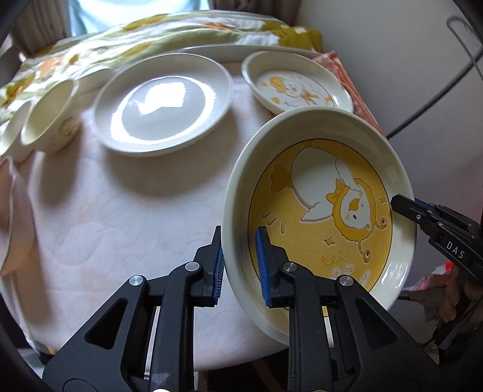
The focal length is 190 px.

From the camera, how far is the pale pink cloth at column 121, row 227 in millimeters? 153
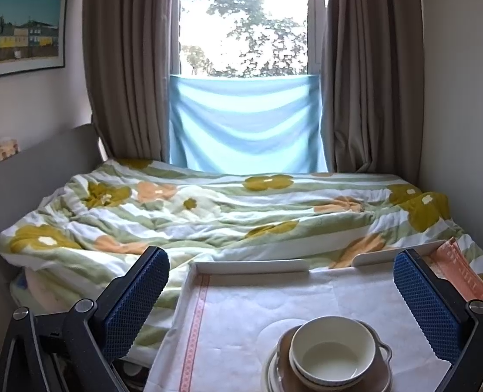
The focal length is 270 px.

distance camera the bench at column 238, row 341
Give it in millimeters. 436
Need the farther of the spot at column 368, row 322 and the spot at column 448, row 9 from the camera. spot at column 448, row 9
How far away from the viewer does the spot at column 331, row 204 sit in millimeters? 1202
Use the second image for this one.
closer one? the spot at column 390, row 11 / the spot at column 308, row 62 spot at column 390, row 11
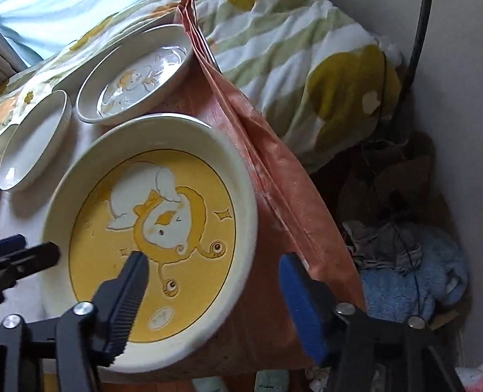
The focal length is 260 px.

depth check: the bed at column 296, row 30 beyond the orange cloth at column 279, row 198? yes
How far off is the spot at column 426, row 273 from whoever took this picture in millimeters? 535
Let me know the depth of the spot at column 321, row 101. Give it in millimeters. 450
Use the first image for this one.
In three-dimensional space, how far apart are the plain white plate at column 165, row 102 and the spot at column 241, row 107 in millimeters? 105
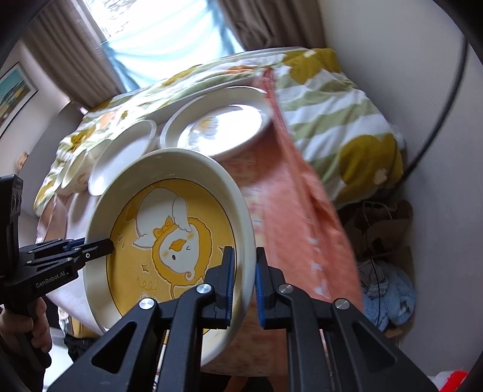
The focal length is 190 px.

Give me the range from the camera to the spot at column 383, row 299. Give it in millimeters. 461
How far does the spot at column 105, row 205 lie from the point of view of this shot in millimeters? 172
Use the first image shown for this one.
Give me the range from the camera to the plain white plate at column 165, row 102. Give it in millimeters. 218
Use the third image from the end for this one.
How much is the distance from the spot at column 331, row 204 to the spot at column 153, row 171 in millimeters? 1071
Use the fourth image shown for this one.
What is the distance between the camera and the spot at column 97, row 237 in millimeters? 167
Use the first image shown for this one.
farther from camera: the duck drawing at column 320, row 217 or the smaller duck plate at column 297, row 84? smaller duck plate
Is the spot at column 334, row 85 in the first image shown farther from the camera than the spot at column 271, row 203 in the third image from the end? no
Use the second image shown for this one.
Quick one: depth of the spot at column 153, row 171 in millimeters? 1619
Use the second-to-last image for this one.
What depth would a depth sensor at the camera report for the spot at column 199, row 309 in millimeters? 155
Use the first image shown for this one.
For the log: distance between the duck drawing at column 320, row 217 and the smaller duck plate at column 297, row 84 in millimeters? 241
